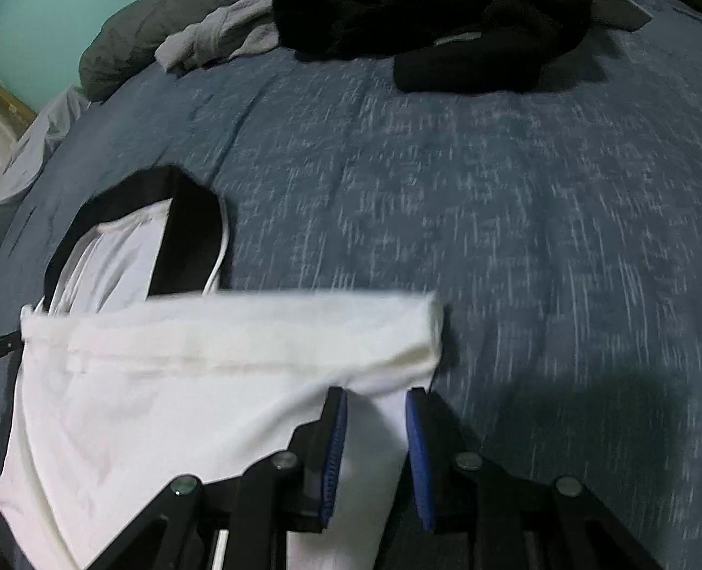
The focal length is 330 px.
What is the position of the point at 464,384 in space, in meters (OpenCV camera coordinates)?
(0.041, 0.036, 0.112)

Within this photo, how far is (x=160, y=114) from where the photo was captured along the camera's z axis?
14.88 inches

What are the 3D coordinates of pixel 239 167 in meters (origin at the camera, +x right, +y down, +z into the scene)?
(-0.081, -0.086, 0.222)

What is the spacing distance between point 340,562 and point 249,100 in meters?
0.356

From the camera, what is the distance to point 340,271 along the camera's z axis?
0.152 metres

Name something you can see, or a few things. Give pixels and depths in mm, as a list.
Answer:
- shirt (159, 402): 145 mm

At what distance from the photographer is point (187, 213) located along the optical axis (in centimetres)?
17.3

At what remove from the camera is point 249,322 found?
0.137 meters

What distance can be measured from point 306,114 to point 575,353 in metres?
0.234

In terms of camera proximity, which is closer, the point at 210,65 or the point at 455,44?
the point at 455,44

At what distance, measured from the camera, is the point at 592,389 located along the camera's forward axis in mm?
95

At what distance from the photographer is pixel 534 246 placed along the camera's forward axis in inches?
5.02

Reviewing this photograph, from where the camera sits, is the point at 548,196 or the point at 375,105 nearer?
the point at 548,196

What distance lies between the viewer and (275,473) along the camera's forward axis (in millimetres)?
72

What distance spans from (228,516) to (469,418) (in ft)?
0.281

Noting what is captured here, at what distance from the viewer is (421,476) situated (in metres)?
0.076

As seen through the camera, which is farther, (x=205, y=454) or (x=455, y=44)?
(x=455, y=44)

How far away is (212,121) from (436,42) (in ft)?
0.747
